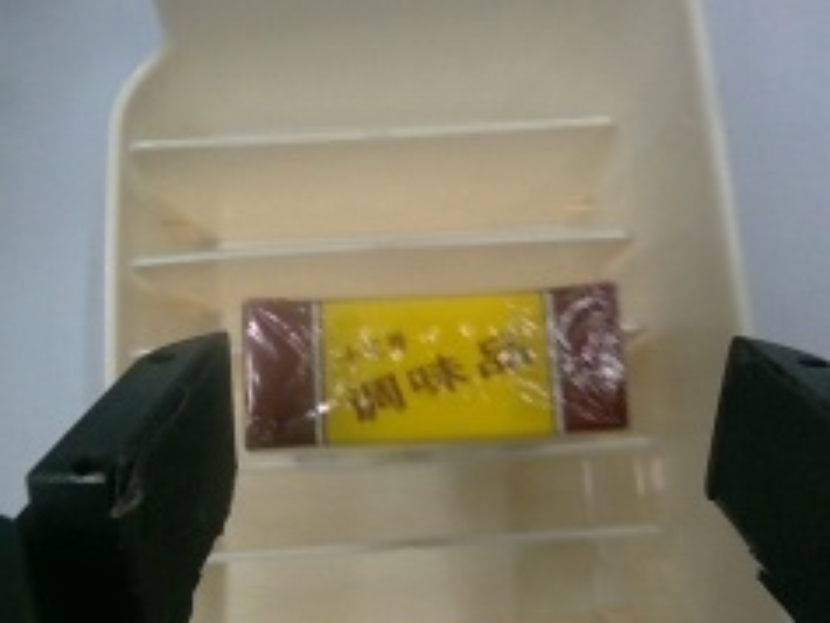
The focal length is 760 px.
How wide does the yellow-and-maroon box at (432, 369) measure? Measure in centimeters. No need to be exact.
2 centimeters wide.
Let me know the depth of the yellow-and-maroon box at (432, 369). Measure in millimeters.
Looks like 115 millimeters.
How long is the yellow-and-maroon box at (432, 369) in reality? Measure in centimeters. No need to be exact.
My estimate is 6 centimeters.
